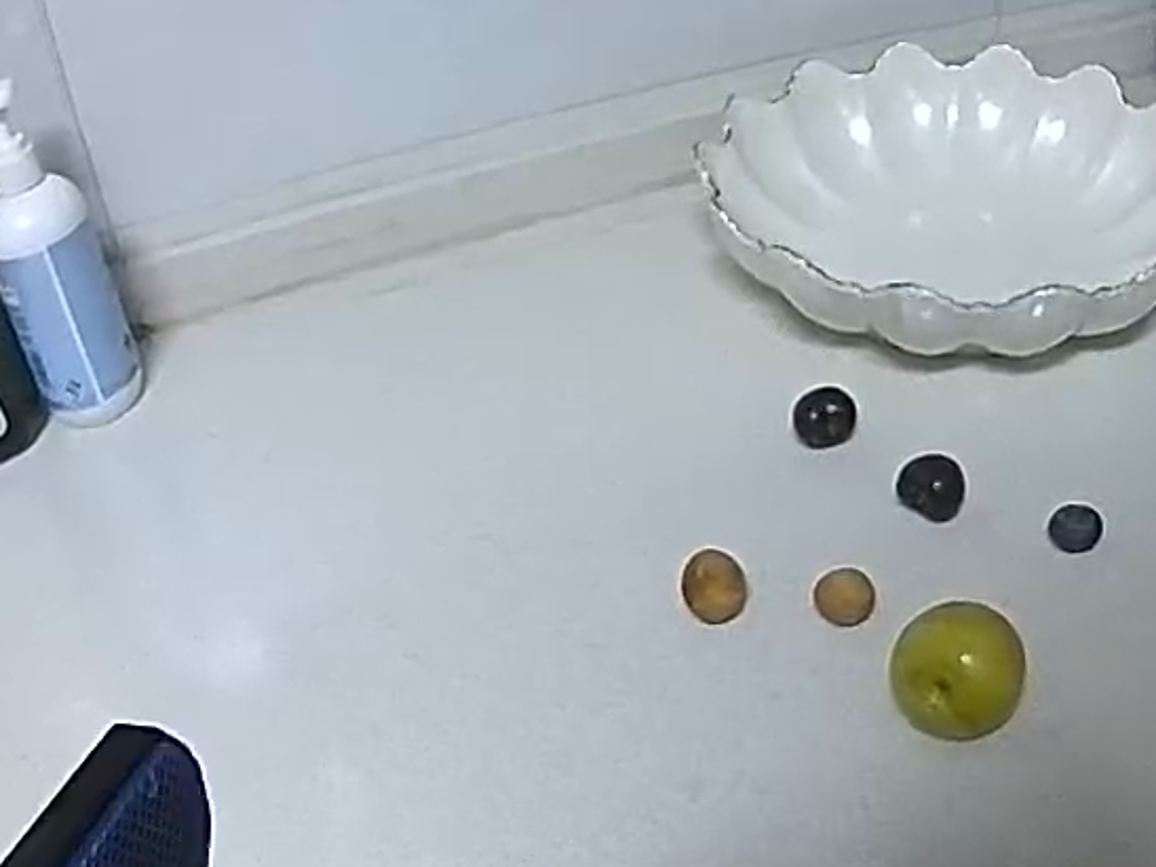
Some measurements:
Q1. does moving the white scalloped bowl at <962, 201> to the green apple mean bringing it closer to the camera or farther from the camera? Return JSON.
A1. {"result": "closer"}

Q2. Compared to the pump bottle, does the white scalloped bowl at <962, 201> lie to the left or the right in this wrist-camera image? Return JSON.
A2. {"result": "right"}

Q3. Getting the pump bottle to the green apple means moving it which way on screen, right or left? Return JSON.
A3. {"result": "right"}

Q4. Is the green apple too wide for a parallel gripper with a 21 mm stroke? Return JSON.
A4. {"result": true}

